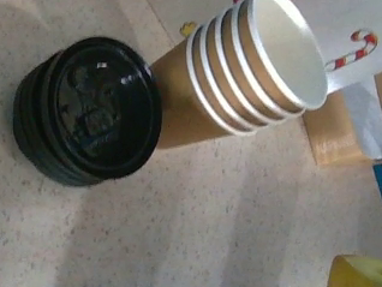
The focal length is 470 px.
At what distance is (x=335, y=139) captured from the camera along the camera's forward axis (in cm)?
59.2

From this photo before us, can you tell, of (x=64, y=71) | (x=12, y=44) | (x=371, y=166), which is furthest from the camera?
(x=371, y=166)

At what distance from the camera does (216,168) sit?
1.482 ft

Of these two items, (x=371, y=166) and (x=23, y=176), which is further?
(x=371, y=166)

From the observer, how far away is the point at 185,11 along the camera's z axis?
43.7 centimetres

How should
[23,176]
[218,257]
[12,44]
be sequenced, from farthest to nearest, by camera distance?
1. [218,257]
2. [12,44]
3. [23,176]

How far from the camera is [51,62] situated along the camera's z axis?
0.268m

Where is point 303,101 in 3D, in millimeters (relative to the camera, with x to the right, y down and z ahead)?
(68, -26, 292)

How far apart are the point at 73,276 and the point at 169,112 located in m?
0.128

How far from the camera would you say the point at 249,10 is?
28.4cm

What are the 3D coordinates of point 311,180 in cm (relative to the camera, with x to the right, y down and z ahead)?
(14.5, 4.4, 58.6)

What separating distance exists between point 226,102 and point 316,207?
1.040 feet

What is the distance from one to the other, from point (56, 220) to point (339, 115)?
39.9cm

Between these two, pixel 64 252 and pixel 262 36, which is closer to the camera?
pixel 64 252

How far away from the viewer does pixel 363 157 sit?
59.0 cm

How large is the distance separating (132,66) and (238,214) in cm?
20.4

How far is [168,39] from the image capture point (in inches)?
17.96

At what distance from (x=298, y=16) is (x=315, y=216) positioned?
0.972ft

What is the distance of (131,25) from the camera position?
41.8cm

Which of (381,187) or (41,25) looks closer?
(41,25)

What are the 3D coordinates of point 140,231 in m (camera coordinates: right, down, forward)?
(-0.038, 0.066, 0.357)

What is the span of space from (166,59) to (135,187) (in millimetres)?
103

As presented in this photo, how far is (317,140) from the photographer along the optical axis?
1.993 ft
